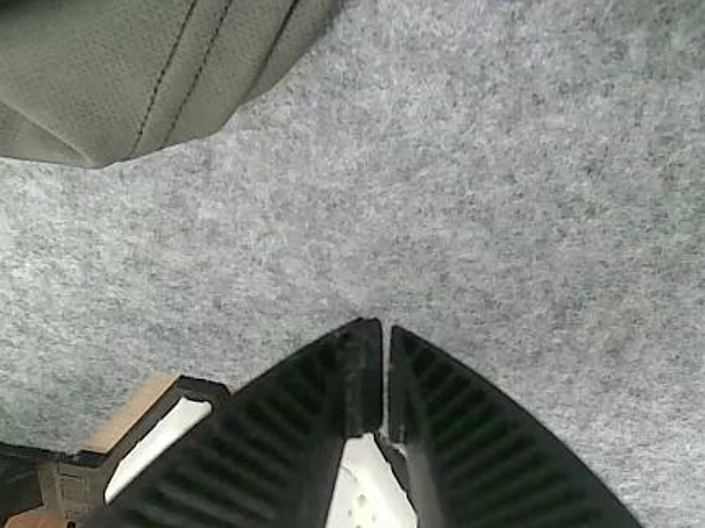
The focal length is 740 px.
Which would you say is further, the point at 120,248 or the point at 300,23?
the point at 120,248

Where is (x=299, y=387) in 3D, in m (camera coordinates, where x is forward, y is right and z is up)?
(0.115, -0.008, -0.019)

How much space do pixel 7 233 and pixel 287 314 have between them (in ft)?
0.276

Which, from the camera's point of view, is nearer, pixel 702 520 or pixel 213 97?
pixel 213 97

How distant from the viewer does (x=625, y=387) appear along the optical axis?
22.5 centimetres

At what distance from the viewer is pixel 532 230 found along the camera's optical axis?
0.197 metres

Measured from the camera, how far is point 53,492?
11.76 inches

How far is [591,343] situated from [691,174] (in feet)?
0.202

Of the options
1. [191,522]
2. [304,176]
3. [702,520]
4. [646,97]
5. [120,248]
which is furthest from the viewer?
[702,520]

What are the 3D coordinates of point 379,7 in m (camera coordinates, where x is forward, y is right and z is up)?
(0.168, 0.006, 0.059)

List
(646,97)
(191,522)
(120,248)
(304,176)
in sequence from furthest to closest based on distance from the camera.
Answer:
(120,248) > (304,176) > (646,97) > (191,522)

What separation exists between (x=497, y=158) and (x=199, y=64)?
0.076 metres

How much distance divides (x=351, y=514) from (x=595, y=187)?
143 mm

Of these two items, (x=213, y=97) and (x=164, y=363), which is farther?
(x=164, y=363)

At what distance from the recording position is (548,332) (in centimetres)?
21.7

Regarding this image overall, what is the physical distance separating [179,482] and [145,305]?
15.0cm

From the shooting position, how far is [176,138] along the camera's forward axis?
19.5 centimetres

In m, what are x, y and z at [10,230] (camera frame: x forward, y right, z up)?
(0.228, -0.099, 0.010)

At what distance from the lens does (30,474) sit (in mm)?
293

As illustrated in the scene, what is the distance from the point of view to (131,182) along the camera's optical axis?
210 millimetres

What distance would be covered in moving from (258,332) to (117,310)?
4.4 cm

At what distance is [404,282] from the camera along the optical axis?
215 mm

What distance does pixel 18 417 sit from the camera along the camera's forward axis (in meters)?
0.280
